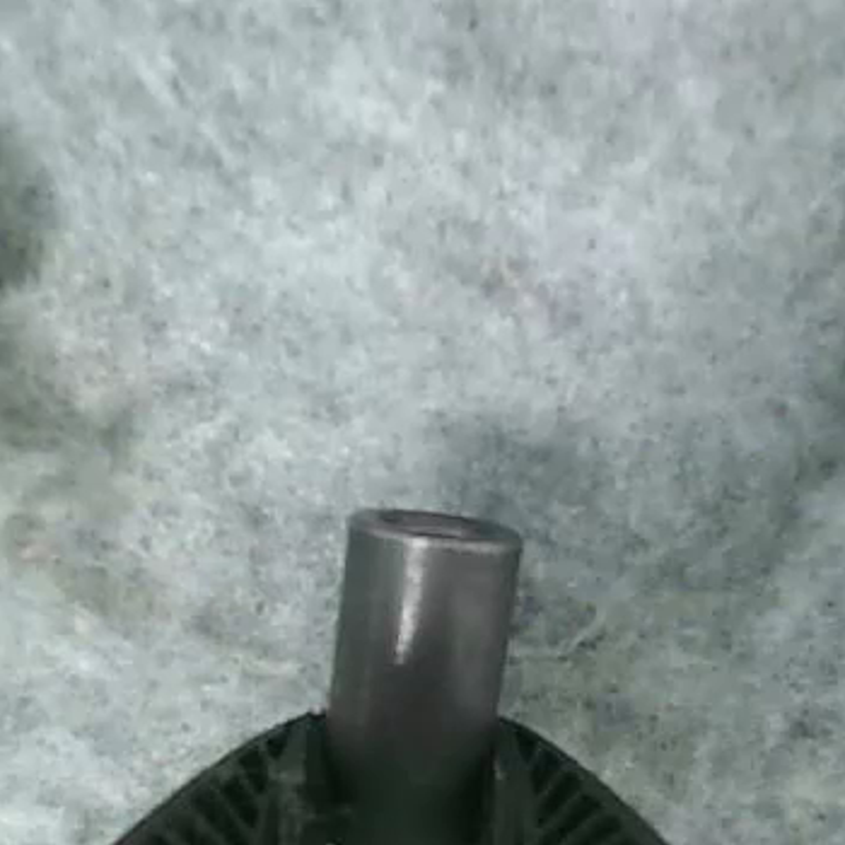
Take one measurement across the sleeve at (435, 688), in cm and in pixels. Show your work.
Physical span ≈ 1.8 cm
Edge pixels: (332, 677), (498, 696)
Span in the image = √((498 − 332)² + (696 − 677)²) = 167 px
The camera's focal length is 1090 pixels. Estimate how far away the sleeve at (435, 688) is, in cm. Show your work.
Distance = focal length × physical span ÷ span in the image = 1090 × 1.8 ÷ 167 = 11.7 cm
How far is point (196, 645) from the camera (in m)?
0.130
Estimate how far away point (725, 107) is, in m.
0.120
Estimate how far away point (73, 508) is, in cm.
12.7
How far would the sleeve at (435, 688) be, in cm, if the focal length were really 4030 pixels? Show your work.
Distance = focal length × physical span ÷ span in the image = 4030 × 1.8 ÷ 167 = 43.4 cm
